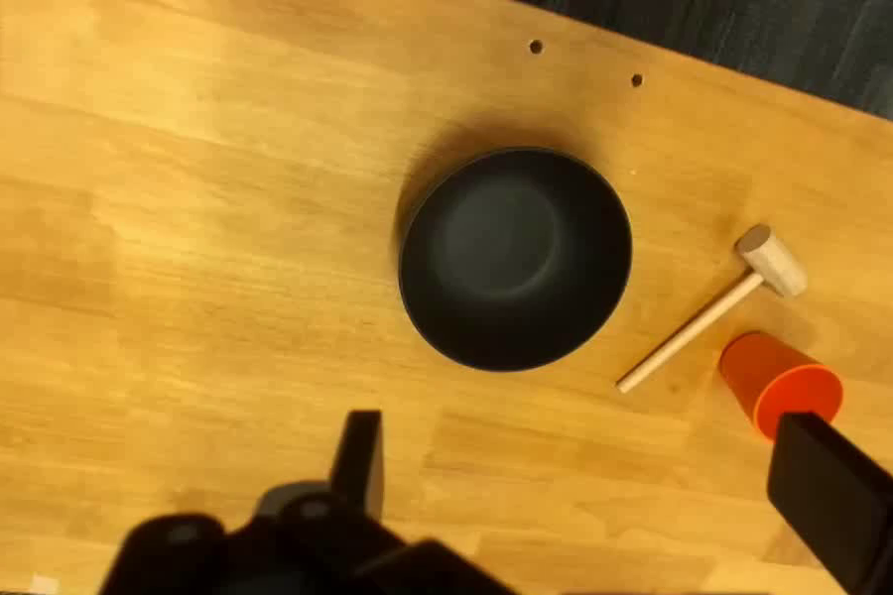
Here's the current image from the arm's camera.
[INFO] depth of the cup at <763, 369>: 61.8 cm
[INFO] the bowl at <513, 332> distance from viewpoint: 59.8 cm
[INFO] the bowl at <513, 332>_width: 17.3 cm
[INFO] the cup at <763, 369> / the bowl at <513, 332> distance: 21.7 cm
